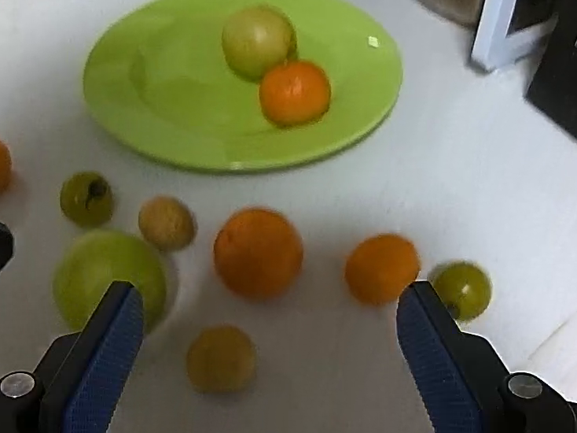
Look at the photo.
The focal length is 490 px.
**Question:** Leaving out the nearer of the orange at pixel [295, 92] and the yellowish fruit at pixel [220, 358] to the camera, is the yellowish fruit at pixel [220, 358] the one left?
**Answer:** no

**Question:** Advising a photographer using on-camera flash on two matching objects: which risks being overexposed, the yellowish fruit at pixel [220, 358] or the orange at pixel [295, 92]?
**Answer:** the yellowish fruit

